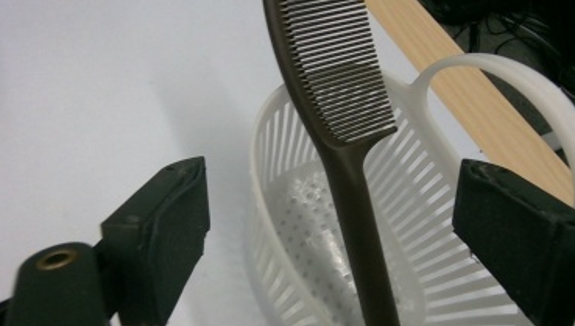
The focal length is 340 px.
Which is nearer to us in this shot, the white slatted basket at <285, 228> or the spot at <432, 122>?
the spot at <432, 122>
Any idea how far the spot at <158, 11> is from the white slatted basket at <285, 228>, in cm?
22.8 cm
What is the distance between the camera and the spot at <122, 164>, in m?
0.227 m
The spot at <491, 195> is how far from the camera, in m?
0.081 m
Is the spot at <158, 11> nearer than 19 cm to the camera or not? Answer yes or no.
no
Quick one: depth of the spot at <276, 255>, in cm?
11.6 cm
